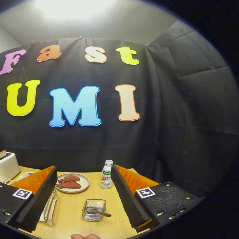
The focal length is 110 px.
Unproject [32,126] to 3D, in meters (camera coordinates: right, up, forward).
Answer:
(-0.570, -0.049, 0.552)

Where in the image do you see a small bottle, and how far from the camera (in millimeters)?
(106, 174), 443 millimeters

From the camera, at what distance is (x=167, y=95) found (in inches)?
31.42

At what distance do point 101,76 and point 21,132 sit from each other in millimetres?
746

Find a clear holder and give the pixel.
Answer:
[50,209]

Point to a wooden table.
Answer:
(69, 219)

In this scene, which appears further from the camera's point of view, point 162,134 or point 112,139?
point 162,134

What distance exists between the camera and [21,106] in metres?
0.53

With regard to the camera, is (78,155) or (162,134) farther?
(162,134)

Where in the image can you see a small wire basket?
(93,215)

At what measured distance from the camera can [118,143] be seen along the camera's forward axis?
0.73 meters

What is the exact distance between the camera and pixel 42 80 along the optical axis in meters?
0.59

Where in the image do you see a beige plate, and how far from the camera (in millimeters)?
(82, 186), 445 millimeters

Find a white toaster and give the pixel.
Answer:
[3,164]

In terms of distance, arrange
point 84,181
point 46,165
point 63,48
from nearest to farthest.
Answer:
point 84,181
point 46,165
point 63,48

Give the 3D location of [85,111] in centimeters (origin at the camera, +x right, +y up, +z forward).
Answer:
(-21.5, 5.9, 66.9)

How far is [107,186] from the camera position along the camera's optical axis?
0.45 metres

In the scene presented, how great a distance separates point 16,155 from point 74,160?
0.47 metres

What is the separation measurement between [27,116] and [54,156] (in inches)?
14.70

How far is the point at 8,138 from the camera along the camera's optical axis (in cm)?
46.9

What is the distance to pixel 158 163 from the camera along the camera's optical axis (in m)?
0.82

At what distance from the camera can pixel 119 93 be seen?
75.4cm

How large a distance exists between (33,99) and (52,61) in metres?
0.38
